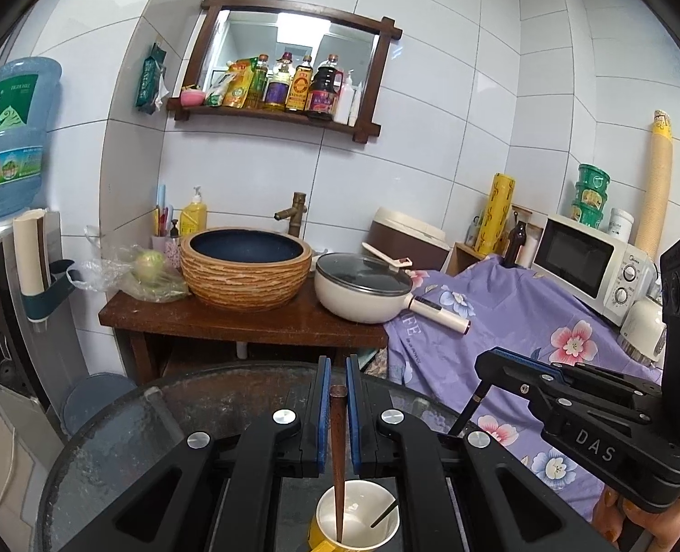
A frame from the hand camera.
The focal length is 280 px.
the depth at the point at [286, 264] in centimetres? The camera is separated from the point at [286, 264] by 66.6 centimeters.
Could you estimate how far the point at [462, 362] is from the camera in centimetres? Seen from the camera, the point at [462, 362] lies at a depth of 68.6 centimeters.
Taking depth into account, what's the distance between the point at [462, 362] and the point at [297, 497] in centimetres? Going straight from the point at [462, 362] to the point at [297, 497] covers 56.9 centimeters.
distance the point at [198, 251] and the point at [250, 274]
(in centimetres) The vector from the point at [198, 251] to the point at [250, 274] has a length of 26.6 centimeters.
